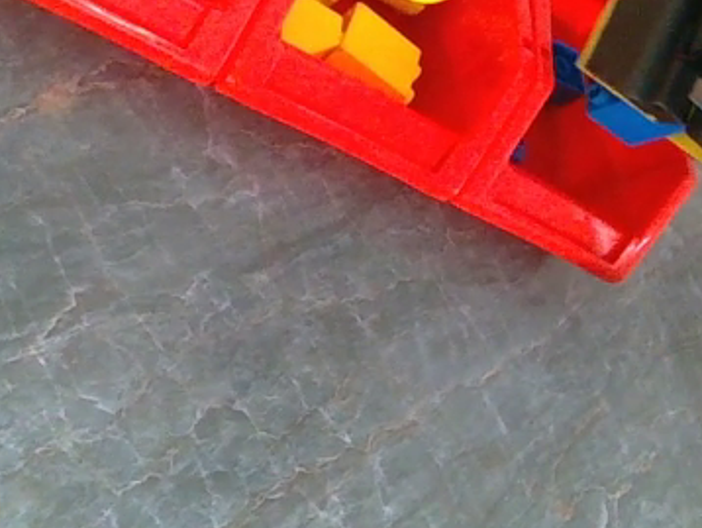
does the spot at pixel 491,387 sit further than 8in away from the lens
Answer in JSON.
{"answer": true}
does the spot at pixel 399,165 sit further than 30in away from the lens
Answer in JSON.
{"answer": false}
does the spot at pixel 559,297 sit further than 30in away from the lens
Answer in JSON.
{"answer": false}
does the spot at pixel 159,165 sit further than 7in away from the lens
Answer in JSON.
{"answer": true}
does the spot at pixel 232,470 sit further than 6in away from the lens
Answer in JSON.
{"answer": true}
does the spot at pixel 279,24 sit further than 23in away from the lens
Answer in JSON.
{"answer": false}
